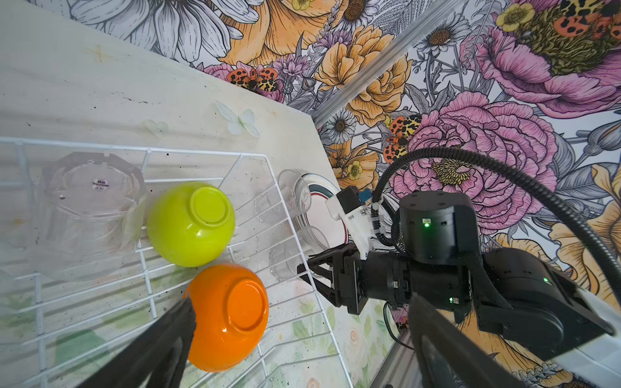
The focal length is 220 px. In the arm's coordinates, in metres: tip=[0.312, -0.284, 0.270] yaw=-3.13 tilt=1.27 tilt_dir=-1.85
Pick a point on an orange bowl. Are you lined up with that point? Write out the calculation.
Orange bowl: at (227, 293)
Spot straight below the gripper: (139, 355)
Error right in the image: about 0.050 m
Error up in the image: about 0.052 m
Image right, in the arm's axes = (cos(yaw), sin(yaw)) = (cos(-3.13), sin(-3.13)) = (-1.000, -0.012)
Image up, in the arm's axes = (-sin(yaw), cos(yaw)) = (0.012, -1.000)
Move = error right * image right + error up * image up = 0.050 * (-1.000, -0.012) + 0.052 * (0.012, -1.000) = (-0.049, -0.053) m
Target = tip + move = (0.312, -0.284) + (-0.049, -0.053) = (0.263, -0.337) m
Distance to move = sqrt((-0.049)^2 + (-0.053)^2) = 0.072 m
Lined up (within 0.02 m)? 0.072 >= 0.02, so no
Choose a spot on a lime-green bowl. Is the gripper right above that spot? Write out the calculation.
Lime-green bowl: at (190, 220)
Spot straight below the gripper: (139, 355)
Error right in the image: about -0.014 m (as if seen from straight overhead; perspective puts the point's pixel right of the landing spot)
Error up in the image: about 0.117 m
Image right, in the arm's axes = (cos(yaw), sin(yaw)) = (cos(-3.13), sin(-3.13)) = (-1.000, -0.012)
Image up, in the arm's axes = (-sin(yaw), cos(yaw)) = (0.012, -1.000)
Move = error right * image right + error up * image up = -0.014 * (-1.000, -0.012) + 0.117 * (0.012, -1.000) = (0.015, -0.117) m
Target = tip + move = (0.312, -0.284) + (0.015, -0.117) = (0.327, -0.401) m
Distance to move = sqrt(0.015^2 + (-0.117)^2) = 0.118 m
Lined up (within 0.02 m)? 0.118 >= 0.02, so no
